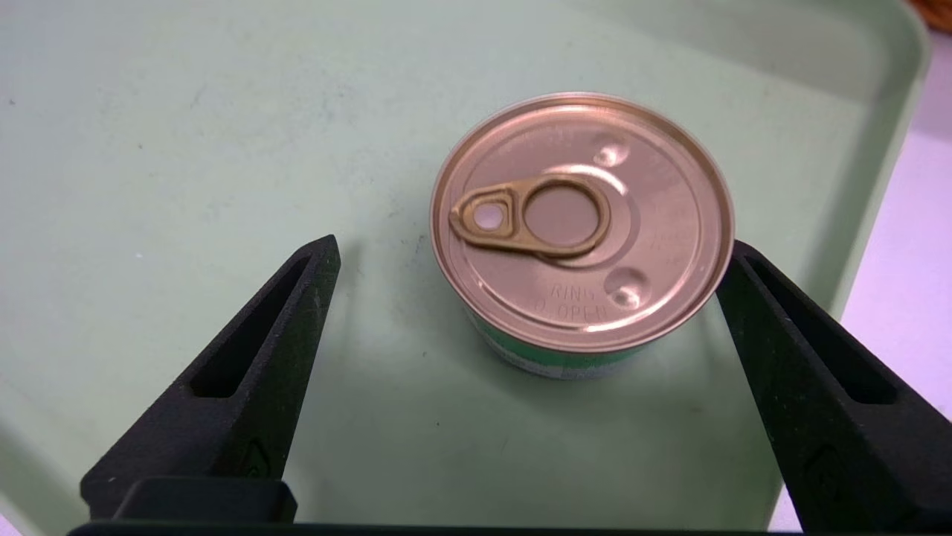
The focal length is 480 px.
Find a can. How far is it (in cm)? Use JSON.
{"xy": [583, 213], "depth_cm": 11.0}
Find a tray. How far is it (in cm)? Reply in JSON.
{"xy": [229, 129], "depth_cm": 17.5}
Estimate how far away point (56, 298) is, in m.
0.15
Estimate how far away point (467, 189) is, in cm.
11.4
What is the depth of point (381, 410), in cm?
13.0
